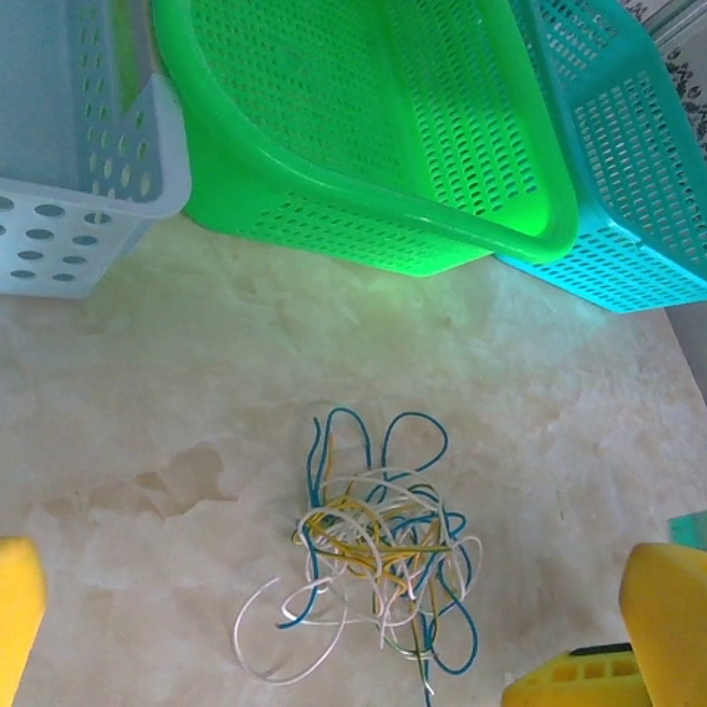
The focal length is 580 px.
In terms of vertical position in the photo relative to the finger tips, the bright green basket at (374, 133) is further up.
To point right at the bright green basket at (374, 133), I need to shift 3 centimetres to the right and 3 centimetres up.
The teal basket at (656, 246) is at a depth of 39 centimetres.
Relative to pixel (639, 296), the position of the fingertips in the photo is lower.
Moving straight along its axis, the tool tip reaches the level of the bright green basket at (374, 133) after 38 centimetres.
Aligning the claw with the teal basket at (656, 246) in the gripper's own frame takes 22 centimetres to the right and 3 centimetres down.
